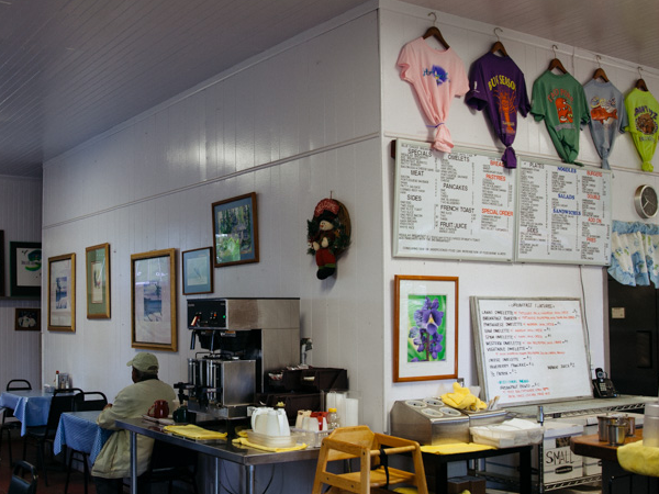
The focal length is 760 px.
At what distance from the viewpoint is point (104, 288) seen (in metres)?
7.66

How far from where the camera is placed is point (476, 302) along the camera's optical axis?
4.90 m

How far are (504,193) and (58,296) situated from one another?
5.77m

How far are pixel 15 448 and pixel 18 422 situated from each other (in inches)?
67.5

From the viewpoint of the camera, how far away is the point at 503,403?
4.93 meters

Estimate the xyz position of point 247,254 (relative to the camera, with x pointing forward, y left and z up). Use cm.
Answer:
(557, 60, -5)

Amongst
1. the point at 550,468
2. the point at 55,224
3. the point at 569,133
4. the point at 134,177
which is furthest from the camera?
the point at 55,224

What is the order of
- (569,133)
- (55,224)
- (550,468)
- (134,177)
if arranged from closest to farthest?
(550,468), (569,133), (134,177), (55,224)

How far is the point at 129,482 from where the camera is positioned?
5616 mm

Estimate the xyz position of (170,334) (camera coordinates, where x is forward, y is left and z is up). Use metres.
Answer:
(6.43, 1.36, -0.75)

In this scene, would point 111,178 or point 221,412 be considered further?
point 111,178

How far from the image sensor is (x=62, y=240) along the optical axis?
871 centimetres

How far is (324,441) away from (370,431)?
13.8 inches

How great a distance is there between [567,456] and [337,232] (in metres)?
1.88

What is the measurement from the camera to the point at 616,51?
226 inches

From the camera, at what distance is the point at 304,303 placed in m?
5.03

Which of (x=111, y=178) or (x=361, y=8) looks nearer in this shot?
(x=361, y=8)

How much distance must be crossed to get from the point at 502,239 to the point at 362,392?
4.54 feet

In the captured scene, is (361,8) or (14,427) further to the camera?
(14,427)

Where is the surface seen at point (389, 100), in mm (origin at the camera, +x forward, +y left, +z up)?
(4565, -344, 856)

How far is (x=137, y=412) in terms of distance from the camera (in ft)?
17.6

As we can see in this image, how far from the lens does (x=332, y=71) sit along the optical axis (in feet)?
16.1

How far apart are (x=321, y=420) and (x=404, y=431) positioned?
473mm
